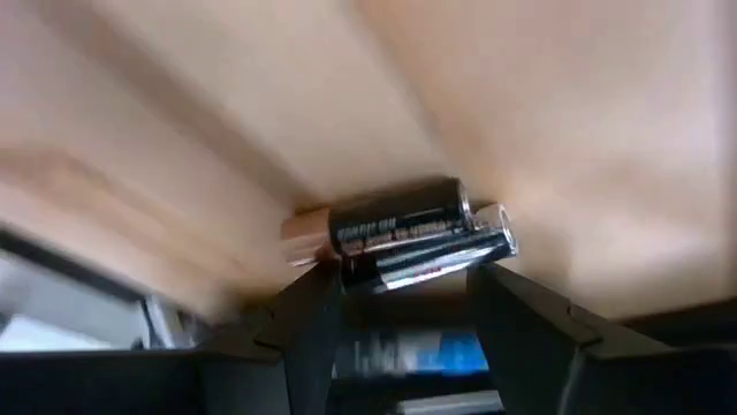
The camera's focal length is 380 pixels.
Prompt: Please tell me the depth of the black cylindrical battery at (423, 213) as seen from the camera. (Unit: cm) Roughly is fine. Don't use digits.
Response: Nine centimetres

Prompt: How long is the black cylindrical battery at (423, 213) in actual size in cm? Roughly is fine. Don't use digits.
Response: Four centimetres

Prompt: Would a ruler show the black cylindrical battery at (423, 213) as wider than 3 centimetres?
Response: No

